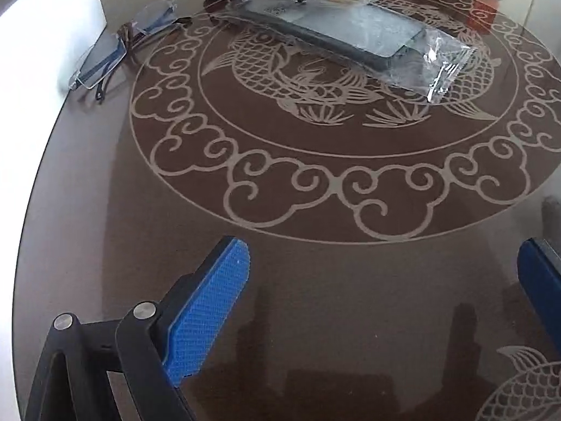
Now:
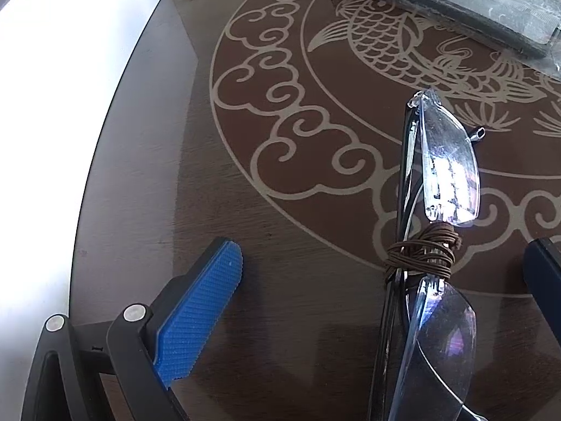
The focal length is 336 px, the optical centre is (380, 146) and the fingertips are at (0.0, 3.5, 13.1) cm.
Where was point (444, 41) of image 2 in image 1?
[305, 62]
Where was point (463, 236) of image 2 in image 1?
[288, 198]
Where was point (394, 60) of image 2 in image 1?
[262, 79]
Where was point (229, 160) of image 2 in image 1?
[137, 152]
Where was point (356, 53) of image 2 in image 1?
[235, 75]
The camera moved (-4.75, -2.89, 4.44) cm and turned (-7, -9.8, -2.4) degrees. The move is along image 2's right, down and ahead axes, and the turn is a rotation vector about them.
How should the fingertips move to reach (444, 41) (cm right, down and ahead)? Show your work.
In image 1: (305, 62)
Lens distortion: too large to triangulate
Depth ≈ 18.2 cm
Right of the camera ≈ 3.7 cm
Down from the camera ≈ -5.9 cm
Offset = (right, down, depth) − fingertips = (3.7, -5.9, 18.2) − (0.0, 3.5, 13.1) = (3.7, -9.4, 5.1) cm
Between the fingers? no
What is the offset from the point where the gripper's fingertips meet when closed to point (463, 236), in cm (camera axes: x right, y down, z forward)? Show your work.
In image 1: (288, 198)
Lens distortion: too large to triangulate
Depth ≈ 11.7 cm
Right of the camera ≈ 3.1 cm
Down from the camera ≈ 3.3 cm
Offset = (right, down, depth) − fingertips = (3.1, 3.3, 11.7) − (0.0, 3.5, 13.1) = (3.1, -0.2, -1.4) cm
Between the fingers? maybe
